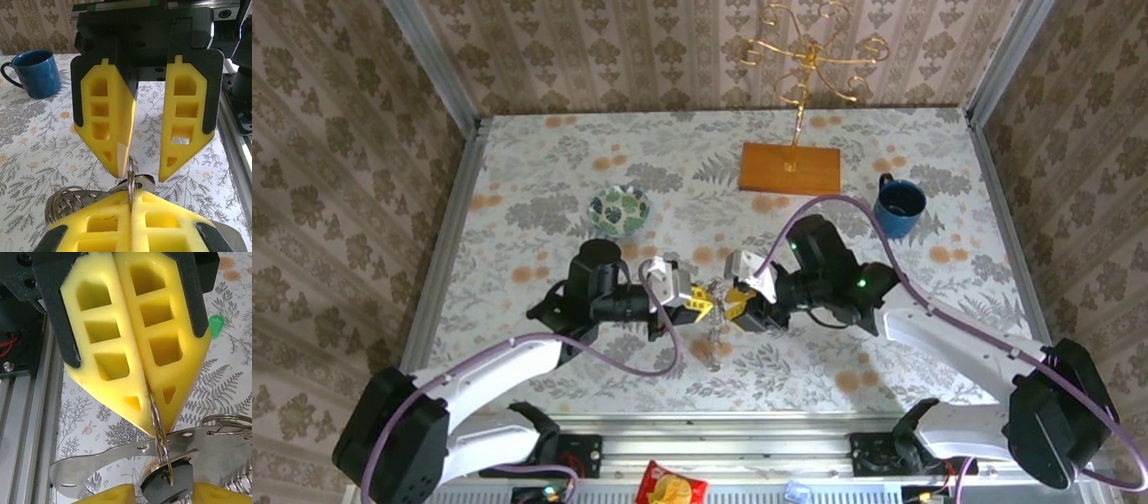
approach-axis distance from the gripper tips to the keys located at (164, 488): 0.009 m.
